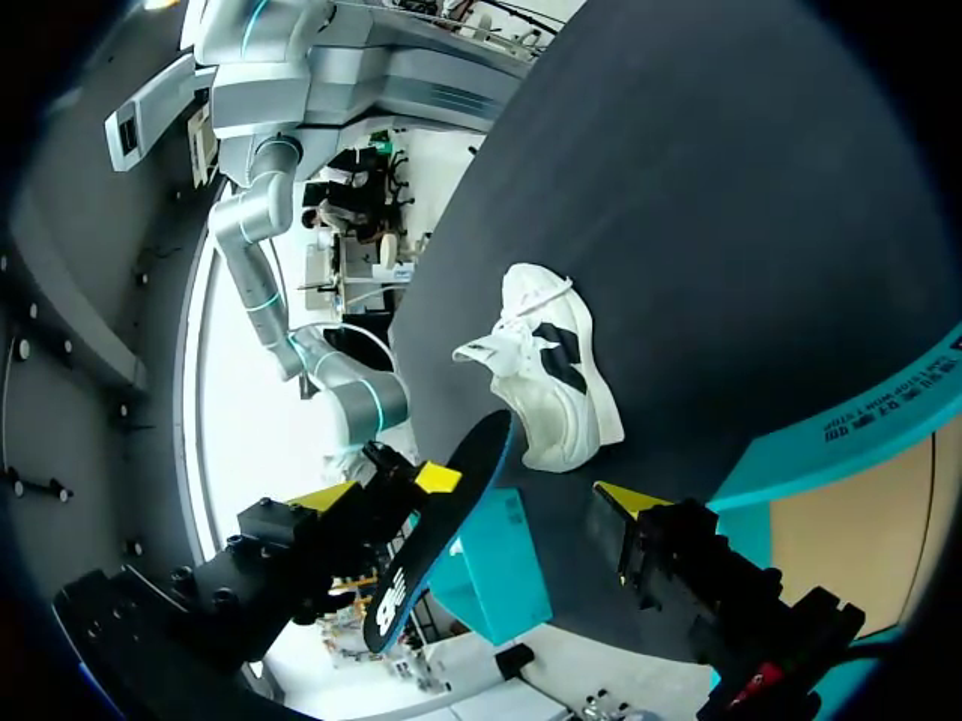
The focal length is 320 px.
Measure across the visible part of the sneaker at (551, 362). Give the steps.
Actual span ≈ 14.1 cm
Opposite edges: (499, 398), (593, 335)
Span in pixels = √((593 - 499)² + (398 - 335)²) = 113 px
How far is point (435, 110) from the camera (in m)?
0.658
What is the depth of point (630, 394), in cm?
34.3
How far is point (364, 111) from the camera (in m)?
0.600
